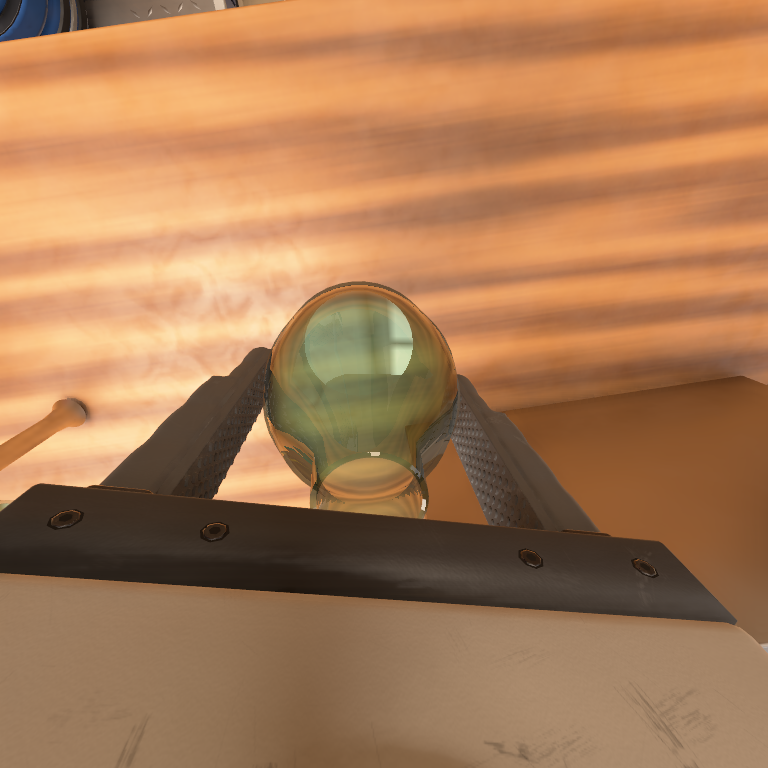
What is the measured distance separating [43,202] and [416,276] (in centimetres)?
30.8

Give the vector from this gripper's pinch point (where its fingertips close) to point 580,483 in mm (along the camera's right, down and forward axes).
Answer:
(159, 75, 78)

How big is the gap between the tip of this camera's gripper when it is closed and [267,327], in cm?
18.4

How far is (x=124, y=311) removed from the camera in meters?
0.343

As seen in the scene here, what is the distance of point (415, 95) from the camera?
295 mm

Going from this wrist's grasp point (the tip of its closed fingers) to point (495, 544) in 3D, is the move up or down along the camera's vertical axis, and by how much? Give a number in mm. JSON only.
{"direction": "down", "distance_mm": 33}

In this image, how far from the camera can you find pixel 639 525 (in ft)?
0.799

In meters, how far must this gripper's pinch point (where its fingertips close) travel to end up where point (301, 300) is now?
0.171

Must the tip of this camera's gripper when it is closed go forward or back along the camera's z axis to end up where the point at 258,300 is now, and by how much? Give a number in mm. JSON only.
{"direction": "forward", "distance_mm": 139}

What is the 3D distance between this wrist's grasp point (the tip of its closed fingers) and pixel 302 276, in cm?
17.4

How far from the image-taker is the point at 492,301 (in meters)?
0.359

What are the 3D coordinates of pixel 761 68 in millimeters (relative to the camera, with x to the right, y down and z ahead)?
(297, -248, 302)

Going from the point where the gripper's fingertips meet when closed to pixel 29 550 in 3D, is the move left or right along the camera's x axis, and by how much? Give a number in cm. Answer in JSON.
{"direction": "left", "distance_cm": 4.1}

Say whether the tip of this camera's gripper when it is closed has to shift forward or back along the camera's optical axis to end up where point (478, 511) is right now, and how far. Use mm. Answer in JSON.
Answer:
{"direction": "forward", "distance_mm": 66}

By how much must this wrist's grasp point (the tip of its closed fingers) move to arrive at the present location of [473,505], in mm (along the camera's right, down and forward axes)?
(78, 90, 72)

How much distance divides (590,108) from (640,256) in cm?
13.3

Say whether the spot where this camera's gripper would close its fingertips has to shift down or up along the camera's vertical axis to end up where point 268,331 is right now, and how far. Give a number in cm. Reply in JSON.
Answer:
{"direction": "up", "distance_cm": 4.8}

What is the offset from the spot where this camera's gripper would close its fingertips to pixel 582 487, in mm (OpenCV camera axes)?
(158, 77, 74)

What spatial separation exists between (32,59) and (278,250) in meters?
0.205

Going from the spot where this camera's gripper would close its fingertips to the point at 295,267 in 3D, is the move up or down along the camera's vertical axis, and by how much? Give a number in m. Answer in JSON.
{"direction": "up", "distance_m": 0.101}
